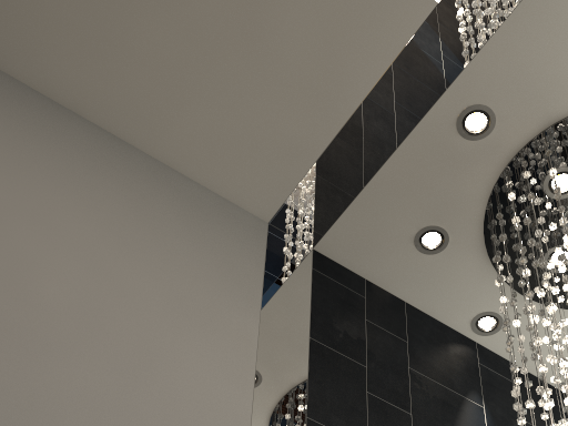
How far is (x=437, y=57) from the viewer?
489cm

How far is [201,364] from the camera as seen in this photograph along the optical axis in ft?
14.2

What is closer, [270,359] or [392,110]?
[270,359]

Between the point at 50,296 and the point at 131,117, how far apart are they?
132 centimetres

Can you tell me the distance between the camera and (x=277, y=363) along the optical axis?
4653 millimetres

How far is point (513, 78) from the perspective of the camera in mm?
4932

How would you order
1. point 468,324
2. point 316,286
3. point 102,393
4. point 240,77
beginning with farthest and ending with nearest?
point 468,324, point 316,286, point 240,77, point 102,393

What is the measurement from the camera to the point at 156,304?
445cm

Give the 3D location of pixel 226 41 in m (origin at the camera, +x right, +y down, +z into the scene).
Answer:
(-0.27, -0.76, 4.89)

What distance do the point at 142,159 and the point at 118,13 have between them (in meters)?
0.71

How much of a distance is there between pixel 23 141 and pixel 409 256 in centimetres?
216

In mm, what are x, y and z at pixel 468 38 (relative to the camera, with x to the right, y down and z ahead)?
(848, -762, 4832)

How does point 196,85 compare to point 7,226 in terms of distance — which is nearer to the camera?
point 7,226

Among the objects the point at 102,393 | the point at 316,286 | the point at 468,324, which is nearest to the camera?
the point at 102,393

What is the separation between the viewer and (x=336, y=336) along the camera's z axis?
16.7 feet

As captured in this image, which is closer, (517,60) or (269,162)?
(517,60)

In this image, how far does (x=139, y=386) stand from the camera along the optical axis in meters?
4.01

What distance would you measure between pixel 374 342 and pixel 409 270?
1.80 feet

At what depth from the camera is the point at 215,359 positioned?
4.41 metres

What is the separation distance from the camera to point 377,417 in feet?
15.8

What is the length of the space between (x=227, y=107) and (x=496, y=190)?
146 centimetres

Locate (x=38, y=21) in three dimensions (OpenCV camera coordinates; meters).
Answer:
(-1.14, -0.85, 4.87)

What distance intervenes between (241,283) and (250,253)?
10.6 inches
